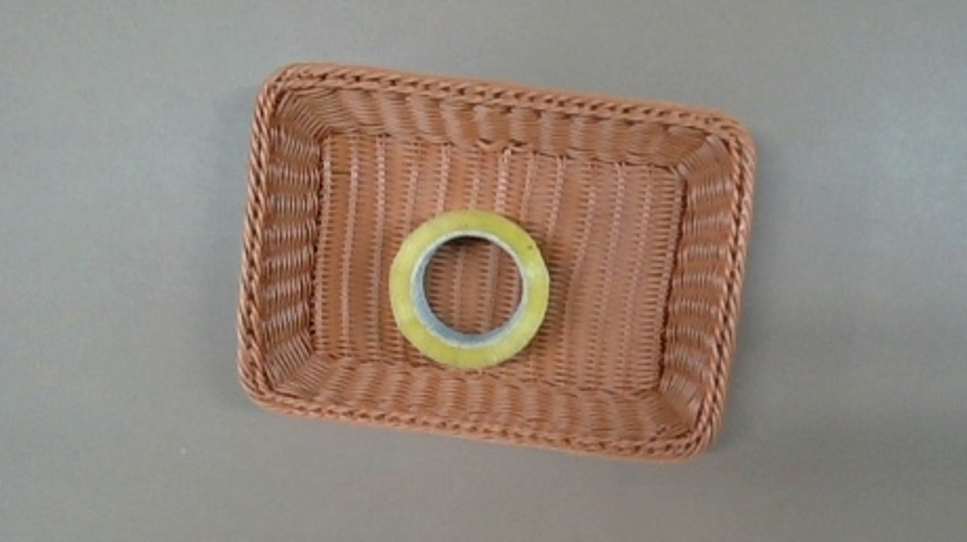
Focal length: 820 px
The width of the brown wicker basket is 24.5 cm.
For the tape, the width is 11.3 cm.
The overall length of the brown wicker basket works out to 34.6 cm.
